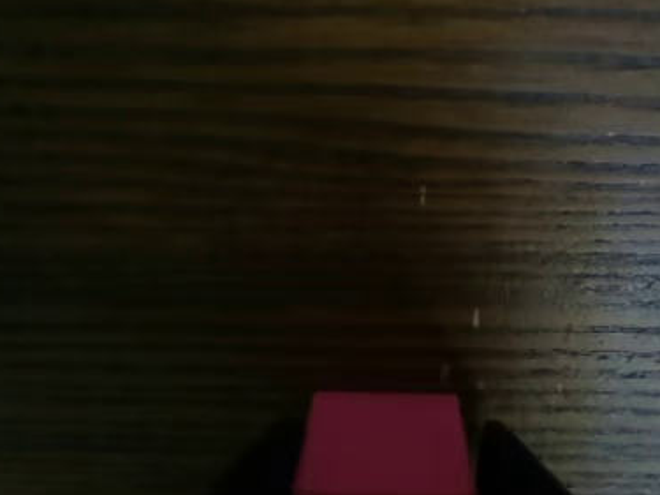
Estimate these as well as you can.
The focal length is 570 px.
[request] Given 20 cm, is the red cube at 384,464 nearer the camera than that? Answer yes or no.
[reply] Yes.
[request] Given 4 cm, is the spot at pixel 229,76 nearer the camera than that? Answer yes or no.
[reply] No.
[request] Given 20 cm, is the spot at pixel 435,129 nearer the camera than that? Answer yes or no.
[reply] Yes.
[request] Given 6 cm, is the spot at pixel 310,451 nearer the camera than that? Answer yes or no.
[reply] No.
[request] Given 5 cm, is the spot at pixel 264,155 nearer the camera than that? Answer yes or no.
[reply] No.
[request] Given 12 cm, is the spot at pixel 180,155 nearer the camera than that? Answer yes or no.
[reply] Yes.
